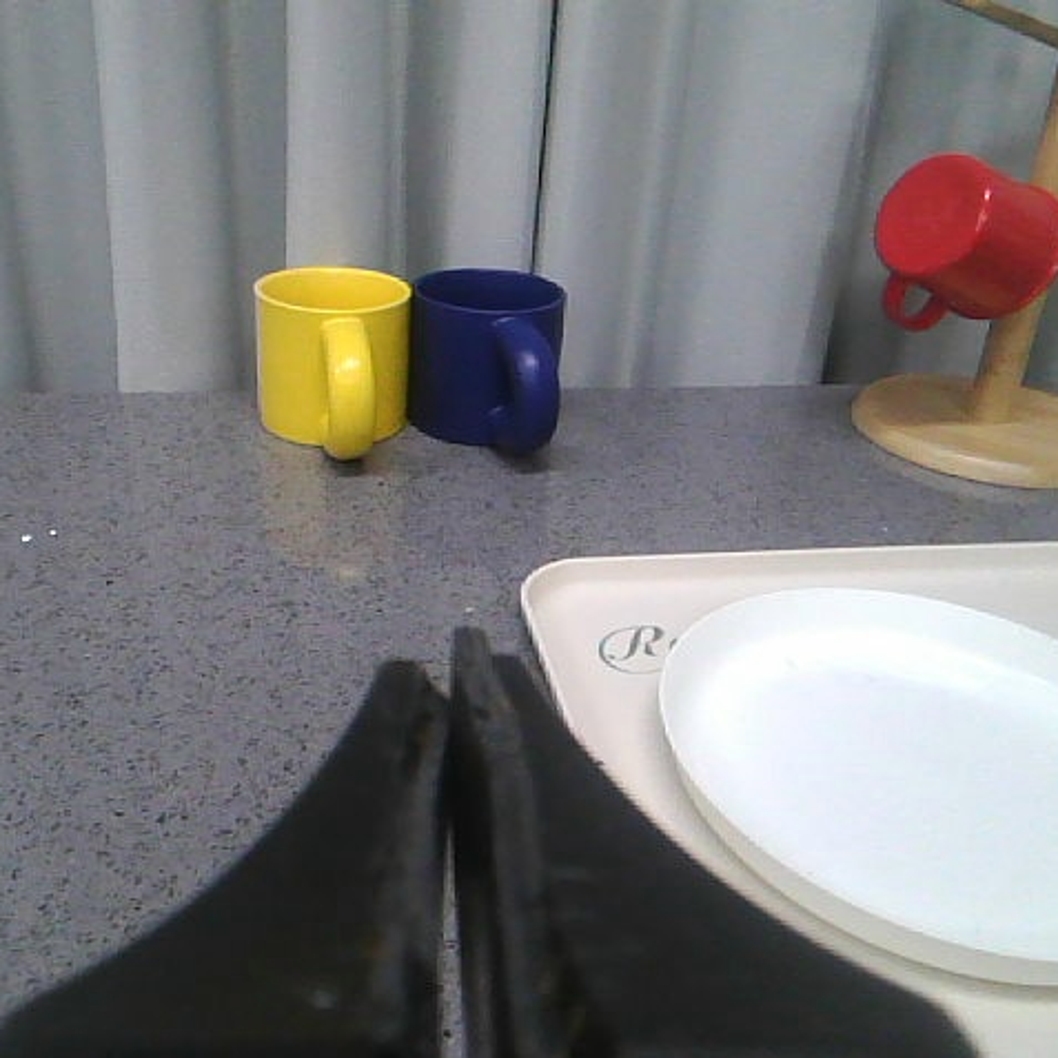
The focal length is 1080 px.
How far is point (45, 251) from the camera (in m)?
0.66
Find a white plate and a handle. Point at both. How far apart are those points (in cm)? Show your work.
White plate: pixel (923, 766), depth ≈ 38.8 cm
Handle: pixel (347, 433), depth ≈ 57.4 cm
Gap in the image plane ≈ 25.5 cm
Depth gap = 57.4 - 38.8 = 18.6 cm
Total distance = √(gap in the image plane² + depth gap²) = √(25.5² + 18.6²) = 31.6 cm
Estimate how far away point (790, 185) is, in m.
0.67
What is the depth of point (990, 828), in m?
0.36
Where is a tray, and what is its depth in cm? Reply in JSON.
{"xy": [604, 615], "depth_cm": 47.0}
